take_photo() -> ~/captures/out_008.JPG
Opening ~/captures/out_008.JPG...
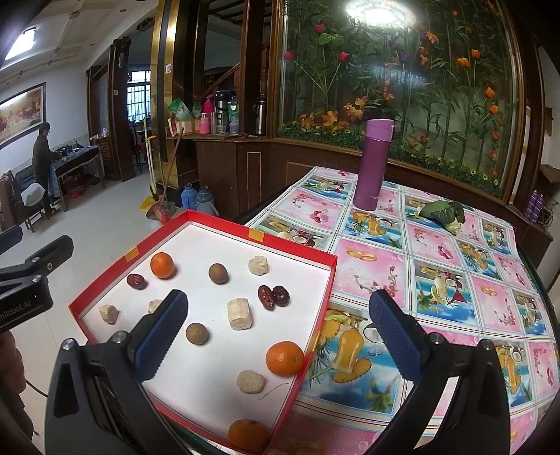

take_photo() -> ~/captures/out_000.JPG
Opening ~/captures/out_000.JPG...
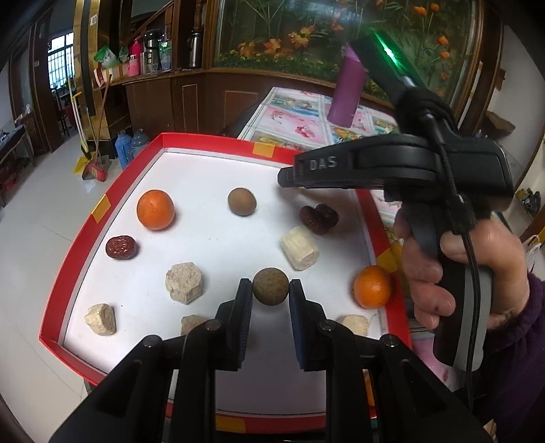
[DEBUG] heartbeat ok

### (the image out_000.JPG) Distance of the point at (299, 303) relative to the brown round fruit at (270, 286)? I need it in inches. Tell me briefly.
Estimated: 0.9 in.

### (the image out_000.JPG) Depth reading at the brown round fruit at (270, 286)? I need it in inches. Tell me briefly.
Estimated at 4.5 in.

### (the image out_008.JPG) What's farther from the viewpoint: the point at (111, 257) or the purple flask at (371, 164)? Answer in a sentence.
The point at (111, 257), it's more distant.

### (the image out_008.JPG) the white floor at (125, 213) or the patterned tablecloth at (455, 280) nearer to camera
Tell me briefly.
The patterned tablecloth, I think.

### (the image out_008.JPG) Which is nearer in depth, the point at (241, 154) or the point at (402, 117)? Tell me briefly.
the point at (402, 117)

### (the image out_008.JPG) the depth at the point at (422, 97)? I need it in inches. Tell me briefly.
35.8 in.

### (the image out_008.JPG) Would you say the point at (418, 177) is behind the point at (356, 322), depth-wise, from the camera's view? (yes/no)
yes

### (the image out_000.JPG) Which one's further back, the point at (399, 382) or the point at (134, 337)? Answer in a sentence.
The farther one is the point at (134, 337).

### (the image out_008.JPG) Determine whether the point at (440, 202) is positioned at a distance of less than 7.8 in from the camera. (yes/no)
no

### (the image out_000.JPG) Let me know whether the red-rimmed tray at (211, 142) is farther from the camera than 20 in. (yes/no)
no

